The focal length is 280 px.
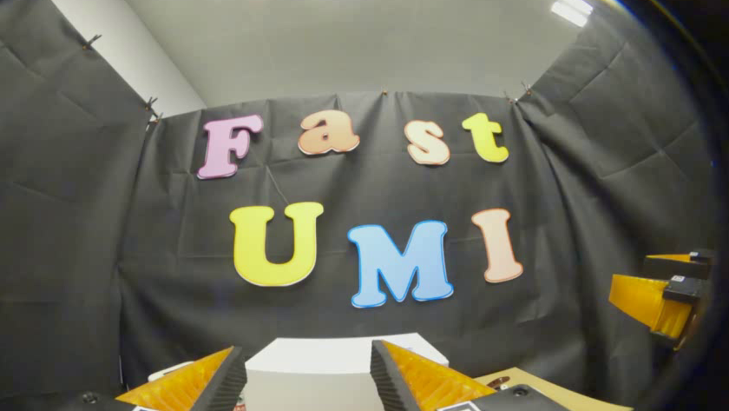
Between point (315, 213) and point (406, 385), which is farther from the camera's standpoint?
point (315, 213)

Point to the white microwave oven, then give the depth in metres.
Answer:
(326, 390), 0.443 metres

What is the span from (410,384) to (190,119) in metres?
1.498

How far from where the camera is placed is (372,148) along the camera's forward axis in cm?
115.7

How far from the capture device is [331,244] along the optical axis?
95.1cm

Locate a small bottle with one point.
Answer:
(241, 407)

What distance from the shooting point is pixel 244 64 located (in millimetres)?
2219

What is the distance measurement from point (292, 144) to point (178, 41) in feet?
6.728

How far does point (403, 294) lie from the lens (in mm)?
905

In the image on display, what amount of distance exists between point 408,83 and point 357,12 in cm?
101.9

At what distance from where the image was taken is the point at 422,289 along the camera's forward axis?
0.915 meters

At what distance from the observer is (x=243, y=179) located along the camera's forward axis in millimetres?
1035

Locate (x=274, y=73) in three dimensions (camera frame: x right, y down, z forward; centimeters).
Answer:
(-82.4, -152.9, 239.9)

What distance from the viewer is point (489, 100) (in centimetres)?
138.7

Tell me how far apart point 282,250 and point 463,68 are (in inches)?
104.60

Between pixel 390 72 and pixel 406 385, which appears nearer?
pixel 406 385

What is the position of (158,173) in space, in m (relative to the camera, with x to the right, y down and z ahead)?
(-0.891, -0.179, 0.967)

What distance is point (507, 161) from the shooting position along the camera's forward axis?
1.206 metres

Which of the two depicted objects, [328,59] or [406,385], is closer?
[406,385]
